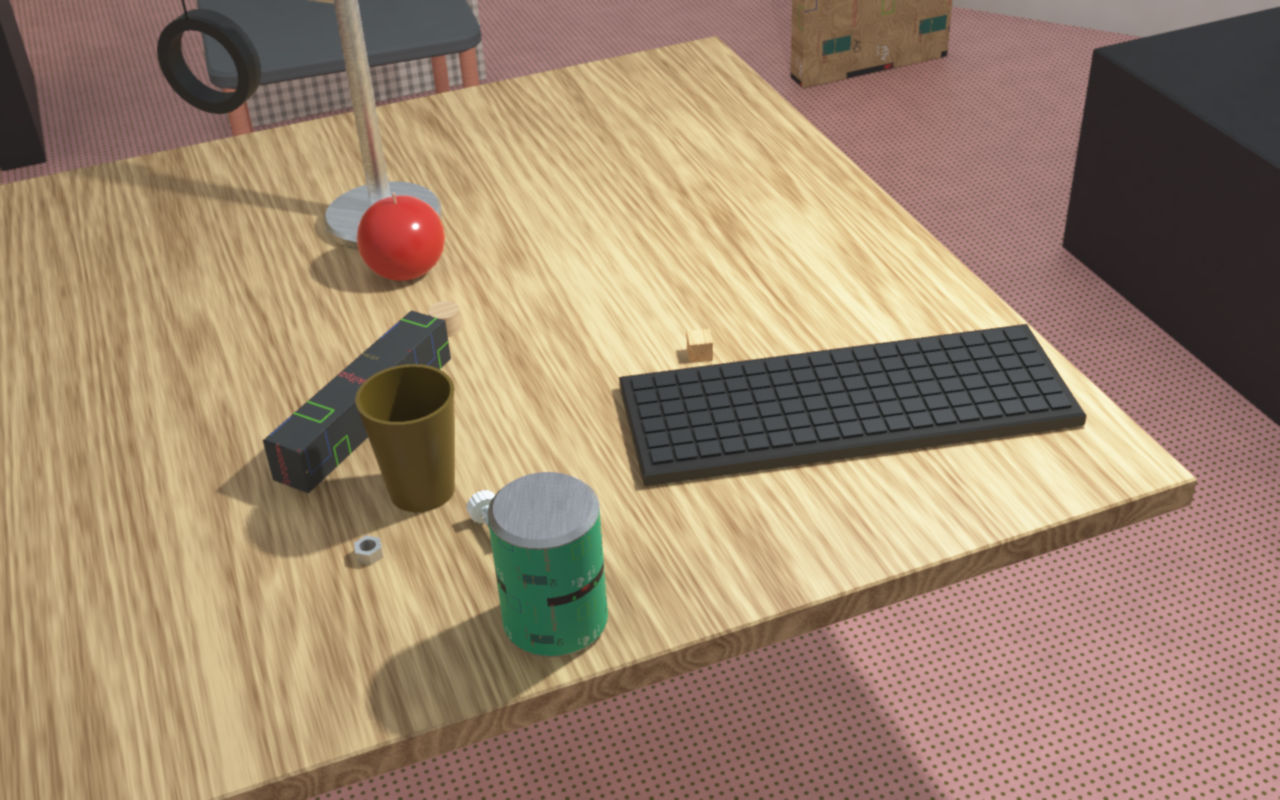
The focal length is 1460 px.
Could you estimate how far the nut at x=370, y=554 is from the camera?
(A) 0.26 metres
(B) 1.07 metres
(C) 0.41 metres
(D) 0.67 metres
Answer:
B
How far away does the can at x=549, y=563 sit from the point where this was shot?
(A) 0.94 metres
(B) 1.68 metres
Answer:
A
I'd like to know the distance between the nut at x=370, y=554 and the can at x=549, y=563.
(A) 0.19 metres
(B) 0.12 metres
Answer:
A
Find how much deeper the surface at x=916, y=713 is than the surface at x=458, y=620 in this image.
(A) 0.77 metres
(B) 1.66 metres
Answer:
A
